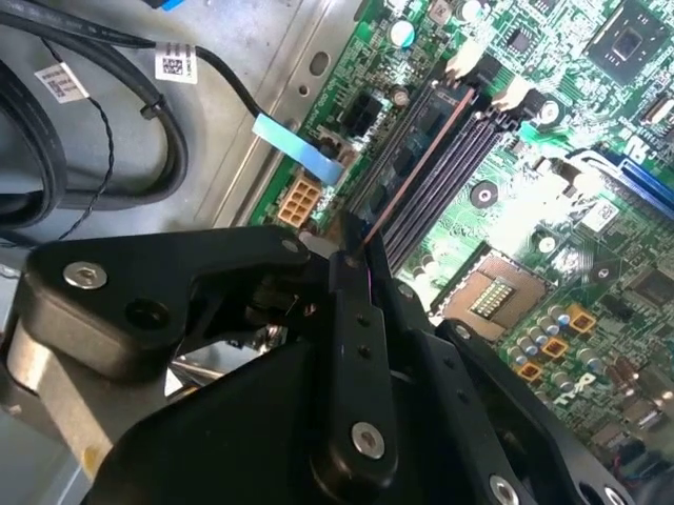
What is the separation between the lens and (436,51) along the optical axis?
14.9 cm

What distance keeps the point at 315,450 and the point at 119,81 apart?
16.2 cm

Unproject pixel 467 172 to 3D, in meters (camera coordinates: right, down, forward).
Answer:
(0.052, -0.032, 0.166)

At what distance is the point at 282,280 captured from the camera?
10.9 centimetres

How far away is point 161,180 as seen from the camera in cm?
17.8

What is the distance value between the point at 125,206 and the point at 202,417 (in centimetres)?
14.3

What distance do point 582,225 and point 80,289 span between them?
193 mm

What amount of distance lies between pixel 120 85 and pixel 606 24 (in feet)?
0.602

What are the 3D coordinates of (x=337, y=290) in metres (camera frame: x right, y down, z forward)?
(0.000, 0.010, 0.105)

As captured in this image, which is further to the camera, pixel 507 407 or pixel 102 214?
pixel 102 214

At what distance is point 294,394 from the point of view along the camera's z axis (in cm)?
7.5

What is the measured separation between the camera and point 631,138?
6.58 inches

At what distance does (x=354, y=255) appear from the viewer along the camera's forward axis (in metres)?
0.132

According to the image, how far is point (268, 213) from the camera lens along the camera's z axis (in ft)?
0.580

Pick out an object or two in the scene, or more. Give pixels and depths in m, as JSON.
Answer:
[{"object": "ram", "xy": [417, 169], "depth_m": 0.165}]

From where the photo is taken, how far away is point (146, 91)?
0.505ft

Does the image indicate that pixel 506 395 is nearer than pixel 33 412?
No

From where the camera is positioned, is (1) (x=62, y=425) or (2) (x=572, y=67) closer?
(1) (x=62, y=425)
